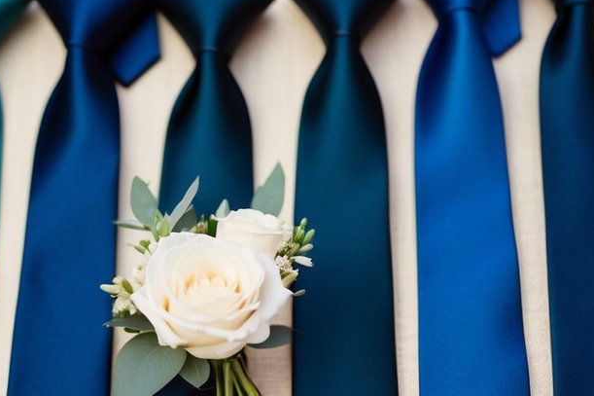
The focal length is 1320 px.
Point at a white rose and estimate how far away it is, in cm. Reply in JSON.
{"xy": [210, 295], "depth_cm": 68.4}
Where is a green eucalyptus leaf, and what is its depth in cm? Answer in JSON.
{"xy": [141, 373], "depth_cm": 71.8}
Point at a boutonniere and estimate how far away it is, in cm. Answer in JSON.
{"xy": [204, 293], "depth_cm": 68.5}
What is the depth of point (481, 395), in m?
0.769
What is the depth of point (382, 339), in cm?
79.3
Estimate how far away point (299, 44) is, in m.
0.924
